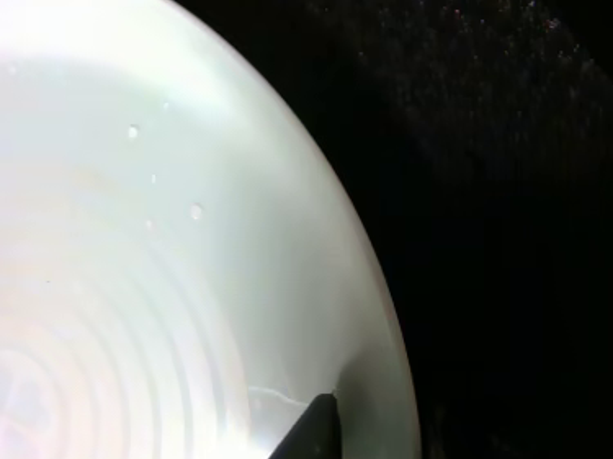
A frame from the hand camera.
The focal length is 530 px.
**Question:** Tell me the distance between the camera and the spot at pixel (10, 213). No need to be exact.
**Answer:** It's 12 centimetres away.

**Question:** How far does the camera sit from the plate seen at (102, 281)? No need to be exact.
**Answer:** Depth: 11 centimetres.

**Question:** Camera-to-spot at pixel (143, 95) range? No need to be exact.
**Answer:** About 11 centimetres from the camera.

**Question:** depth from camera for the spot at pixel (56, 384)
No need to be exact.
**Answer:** The camera is 12 centimetres from the spot at pixel (56, 384).

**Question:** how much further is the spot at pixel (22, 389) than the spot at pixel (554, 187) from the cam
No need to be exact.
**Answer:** by 3 centimetres

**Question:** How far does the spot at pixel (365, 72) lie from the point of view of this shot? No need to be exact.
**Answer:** About 10 centimetres.

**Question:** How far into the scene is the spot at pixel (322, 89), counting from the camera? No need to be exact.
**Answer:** It's about 10 centimetres away.

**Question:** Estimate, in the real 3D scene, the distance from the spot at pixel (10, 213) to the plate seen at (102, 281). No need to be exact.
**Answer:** Looks like 3 centimetres.

